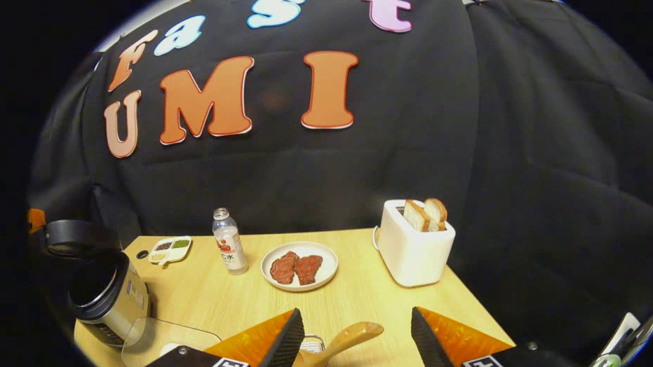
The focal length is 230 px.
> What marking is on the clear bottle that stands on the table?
It has a label with red markings and printed characters.
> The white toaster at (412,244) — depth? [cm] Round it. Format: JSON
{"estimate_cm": 41}
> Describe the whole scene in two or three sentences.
A light wooden table stands in front of a black cloth backdrop decorated with colourful letters. On it are a white toaster holding bread, a plate with two reddish-brown pieces that look like meat, a bottle, a small divided dish and a wooden utensil. The gripper's two orange and black fingers reach in from the bottom of the view.
